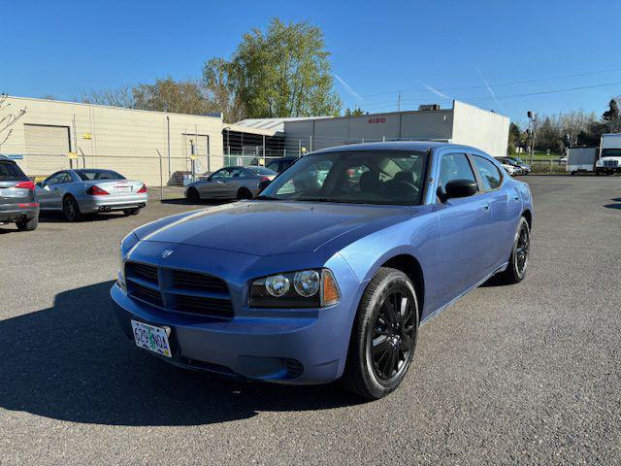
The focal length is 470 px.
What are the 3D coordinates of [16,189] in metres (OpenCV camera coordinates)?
(-5.65, -0.83, 9.14)

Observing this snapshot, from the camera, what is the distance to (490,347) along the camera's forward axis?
3730 mm

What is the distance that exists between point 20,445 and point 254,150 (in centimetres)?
3534

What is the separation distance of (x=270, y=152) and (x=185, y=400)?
38262 mm

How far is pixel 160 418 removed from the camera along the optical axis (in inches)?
107

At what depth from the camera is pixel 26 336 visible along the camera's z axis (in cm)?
393

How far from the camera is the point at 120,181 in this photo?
12273 millimetres

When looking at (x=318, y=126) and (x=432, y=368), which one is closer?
(x=432, y=368)

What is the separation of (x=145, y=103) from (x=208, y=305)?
51.5 meters

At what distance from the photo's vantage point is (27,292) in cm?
524

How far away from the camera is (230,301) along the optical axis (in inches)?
98.9

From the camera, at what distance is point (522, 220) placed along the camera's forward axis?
545 centimetres

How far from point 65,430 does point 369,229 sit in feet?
6.65

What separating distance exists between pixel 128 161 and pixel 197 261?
24.6 m

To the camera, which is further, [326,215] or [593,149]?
[593,149]

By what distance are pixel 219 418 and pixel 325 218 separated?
137cm

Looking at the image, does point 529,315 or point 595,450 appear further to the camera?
point 529,315

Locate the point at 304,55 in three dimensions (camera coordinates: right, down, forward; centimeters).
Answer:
(-73, -2043, 5475)

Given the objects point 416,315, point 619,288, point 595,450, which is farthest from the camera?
point 619,288

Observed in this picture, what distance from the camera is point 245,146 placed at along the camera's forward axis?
3569cm

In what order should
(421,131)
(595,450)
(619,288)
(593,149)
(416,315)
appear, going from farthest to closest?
(593,149)
(421,131)
(619,288)
(416,315)
(595,450)

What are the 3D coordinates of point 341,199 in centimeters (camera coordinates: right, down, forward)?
(24, -27, 379)

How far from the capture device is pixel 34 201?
31.2ft
